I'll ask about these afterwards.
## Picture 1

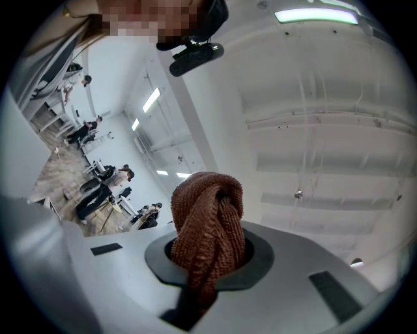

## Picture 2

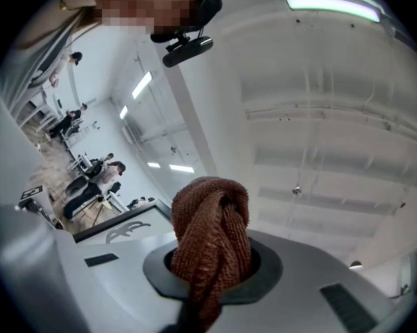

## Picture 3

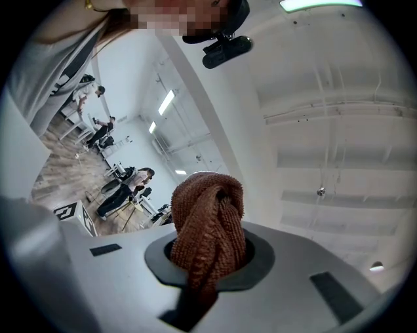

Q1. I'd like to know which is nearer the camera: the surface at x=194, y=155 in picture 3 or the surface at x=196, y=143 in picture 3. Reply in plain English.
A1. It looks like the surface at x=196, y=143 in picture 3 is nearer.

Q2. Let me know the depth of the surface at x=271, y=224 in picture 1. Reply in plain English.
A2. Roughly 3.70 m from the viewpoint.

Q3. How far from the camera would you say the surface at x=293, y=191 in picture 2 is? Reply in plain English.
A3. Its depth is about 1.72 m.

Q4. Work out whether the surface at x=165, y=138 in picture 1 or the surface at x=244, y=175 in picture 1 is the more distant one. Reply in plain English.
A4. The surface at x=165, y=138 in picture 1 is further away.

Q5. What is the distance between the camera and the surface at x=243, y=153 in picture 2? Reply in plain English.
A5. The depth is 2.22 m.

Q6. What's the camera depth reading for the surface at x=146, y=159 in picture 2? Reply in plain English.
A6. Somewhere near 6.61 m.

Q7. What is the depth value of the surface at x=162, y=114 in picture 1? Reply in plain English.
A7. I'd estimate 3.34 m.

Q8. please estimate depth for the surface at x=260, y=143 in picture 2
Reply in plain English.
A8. Roughly 2.36 m from the viewpoint.

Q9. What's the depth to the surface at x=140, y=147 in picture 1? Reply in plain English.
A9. The depth is 5.48 m.

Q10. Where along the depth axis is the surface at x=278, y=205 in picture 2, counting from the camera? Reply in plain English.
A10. Maybe 3.18 m.

